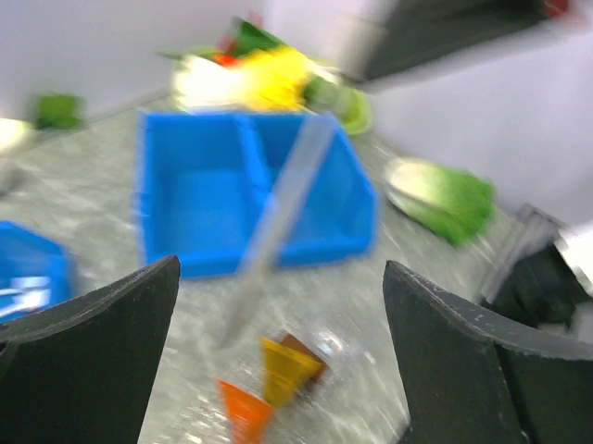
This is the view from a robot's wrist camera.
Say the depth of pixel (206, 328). Pixel (206, 328) sits about 17.8 in away.
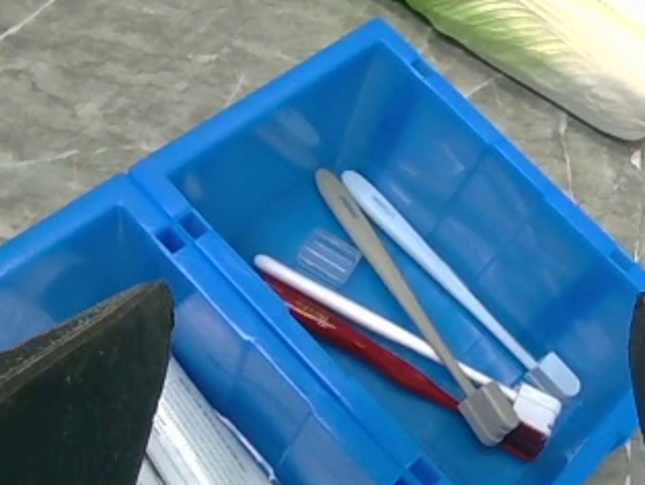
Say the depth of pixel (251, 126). Pixel (251, 126) sits about 14.6 in away.
